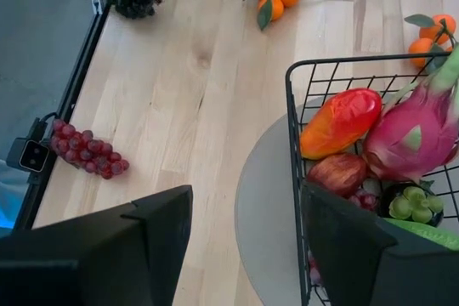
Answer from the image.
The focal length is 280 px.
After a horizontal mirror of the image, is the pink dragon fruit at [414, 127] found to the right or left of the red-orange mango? Left.
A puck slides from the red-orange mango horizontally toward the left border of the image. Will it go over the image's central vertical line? Yes.
